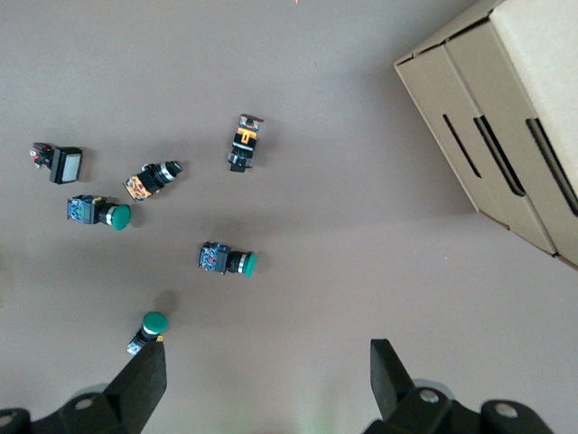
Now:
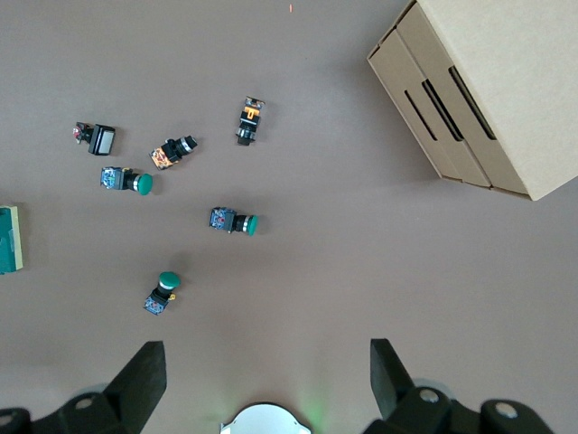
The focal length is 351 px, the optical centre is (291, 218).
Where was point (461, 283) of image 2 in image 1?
[492, 328]
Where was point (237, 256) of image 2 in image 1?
[232, 296]
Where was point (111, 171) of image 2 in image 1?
[79, 202]
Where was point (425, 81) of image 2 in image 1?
[480, 118]
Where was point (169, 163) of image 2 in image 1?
[148, 193]
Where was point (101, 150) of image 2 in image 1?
[65, 178]
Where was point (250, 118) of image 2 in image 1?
[245, 143]
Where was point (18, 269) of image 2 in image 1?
out of view
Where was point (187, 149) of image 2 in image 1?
[168, 178]
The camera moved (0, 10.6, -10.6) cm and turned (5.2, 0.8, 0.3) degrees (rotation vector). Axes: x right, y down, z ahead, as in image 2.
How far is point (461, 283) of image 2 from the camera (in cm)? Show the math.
Same point in image 1: (492, 328)
Lens distortion: small
Without the rotation = (492, 328) rotated by (-5.2, -0.8, -0.3) degrees = (493, 362)
Parallax in y = 362 − 283 = 79 px
Pixels from centre = 362 − 218 = 144 px
Depth = (focal length × move down − pixels from centre × move ahead) / parallax = (351 × 10.6 − 144 × (-10.6)) / 79 = (3720.6 − (-1526.4)) / 79 = 5247 / 79 = 66.4 cm
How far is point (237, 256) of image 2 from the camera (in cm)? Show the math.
Same point in image 1: (232, 296)
Lens distortion: small
Without the rotation = (232, 296) rotated by (-5.2, -0.8, -0.3) degrees = (226, 331)
Parallax in y = 331 − 256 = 75 px
Pixels from centre = 331 − 218 = 113 px
Depth = (focal length × move down − pixels from centre × move ahead) / parallax = (351 × 10.6 − 113 × (-10.6)) / 75 = (3720.6 − (-1197.8)) / 75 = 4918.4 / 75 = 65.6 cm
